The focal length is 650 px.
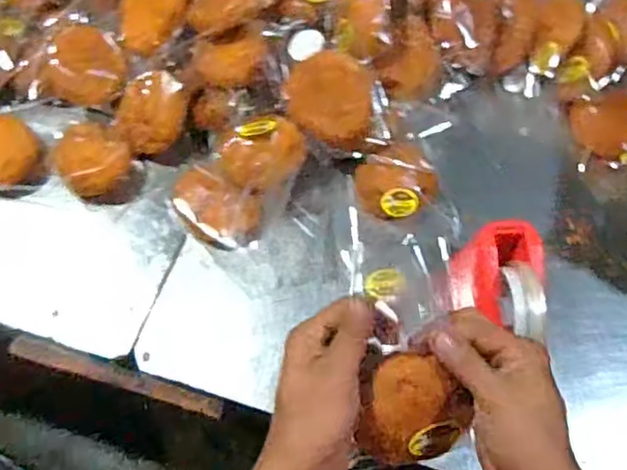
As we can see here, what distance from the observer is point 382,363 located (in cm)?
42.7

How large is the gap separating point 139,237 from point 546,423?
51.5 centimetres

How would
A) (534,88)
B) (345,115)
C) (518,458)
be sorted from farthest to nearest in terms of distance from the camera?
(534,88) > (345,115) > (518,458)

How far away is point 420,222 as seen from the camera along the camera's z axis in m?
0.738

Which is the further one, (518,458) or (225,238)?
(225,238)

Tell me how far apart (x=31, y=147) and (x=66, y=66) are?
103 millimetres

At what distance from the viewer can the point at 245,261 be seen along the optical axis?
0.724m

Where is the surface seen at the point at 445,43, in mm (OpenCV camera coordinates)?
(158, -230, 783)

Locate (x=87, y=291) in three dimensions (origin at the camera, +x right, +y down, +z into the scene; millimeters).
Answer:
(-258, 64, 744)

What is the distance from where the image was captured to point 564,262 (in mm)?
741

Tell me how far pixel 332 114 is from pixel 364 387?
14.59 inches

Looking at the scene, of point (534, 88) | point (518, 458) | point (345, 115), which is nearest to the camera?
point (518, 458)

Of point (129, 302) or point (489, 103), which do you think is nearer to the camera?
point (129, 302)

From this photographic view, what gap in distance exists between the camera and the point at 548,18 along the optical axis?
2.652 feet

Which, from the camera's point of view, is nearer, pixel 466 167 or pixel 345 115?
pixel 345 115

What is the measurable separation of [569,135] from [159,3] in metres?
0.516

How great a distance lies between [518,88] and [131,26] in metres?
0.484

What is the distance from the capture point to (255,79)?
2.398 ft

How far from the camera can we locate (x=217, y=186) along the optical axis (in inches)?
28.56

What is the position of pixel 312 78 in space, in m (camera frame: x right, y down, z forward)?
(-0.001, -0.171, 0.710)

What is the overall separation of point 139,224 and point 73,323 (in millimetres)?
133

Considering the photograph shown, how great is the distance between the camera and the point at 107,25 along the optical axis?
807 mm

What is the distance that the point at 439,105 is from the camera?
0.785 metres
